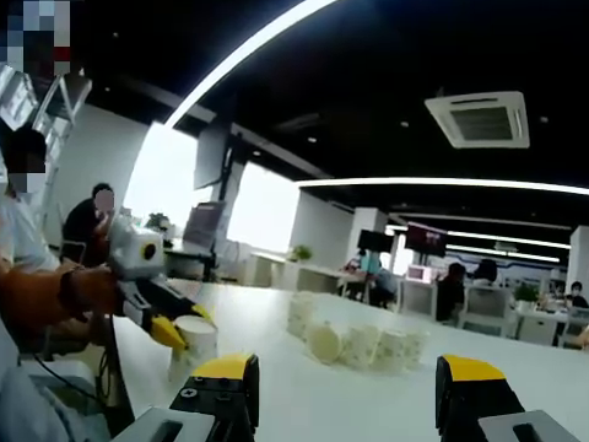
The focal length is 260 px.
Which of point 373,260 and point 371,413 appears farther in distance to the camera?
point 373,260

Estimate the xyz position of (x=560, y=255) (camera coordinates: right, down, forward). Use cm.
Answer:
(564.5, 63.9, 335.6)

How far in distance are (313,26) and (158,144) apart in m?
3.675

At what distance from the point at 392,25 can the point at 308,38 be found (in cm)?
84.5

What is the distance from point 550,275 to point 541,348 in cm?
530.6

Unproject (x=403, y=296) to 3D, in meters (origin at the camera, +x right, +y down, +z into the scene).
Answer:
(0.972, 0.684, 2.139)

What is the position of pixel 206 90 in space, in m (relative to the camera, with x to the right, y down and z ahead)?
(-1.175, -1.650, 2.891)

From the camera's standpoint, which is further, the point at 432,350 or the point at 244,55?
the point at 244,55

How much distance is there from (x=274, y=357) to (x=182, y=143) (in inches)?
200.20

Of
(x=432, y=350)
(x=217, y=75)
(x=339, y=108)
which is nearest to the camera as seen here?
(x=432, y=350)

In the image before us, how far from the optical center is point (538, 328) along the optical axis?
60.47 inches

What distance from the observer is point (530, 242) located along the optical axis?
3882mm

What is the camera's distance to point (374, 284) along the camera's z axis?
13.856 feet

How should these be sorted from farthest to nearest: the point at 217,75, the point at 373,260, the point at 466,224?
the point at 466,224 > the point at 373,260 > the point at 217,75

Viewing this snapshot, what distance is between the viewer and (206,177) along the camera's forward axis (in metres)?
1.167

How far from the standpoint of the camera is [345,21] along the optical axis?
181.1 cm

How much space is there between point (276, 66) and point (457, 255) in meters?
5.190

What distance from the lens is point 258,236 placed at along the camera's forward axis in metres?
5.845

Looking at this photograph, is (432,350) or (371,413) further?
(432,350)

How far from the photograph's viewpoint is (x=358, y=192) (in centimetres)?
593.7

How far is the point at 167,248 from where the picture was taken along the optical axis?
959 mm

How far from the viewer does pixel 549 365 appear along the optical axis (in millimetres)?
374

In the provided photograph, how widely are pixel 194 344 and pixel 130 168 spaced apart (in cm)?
497.2
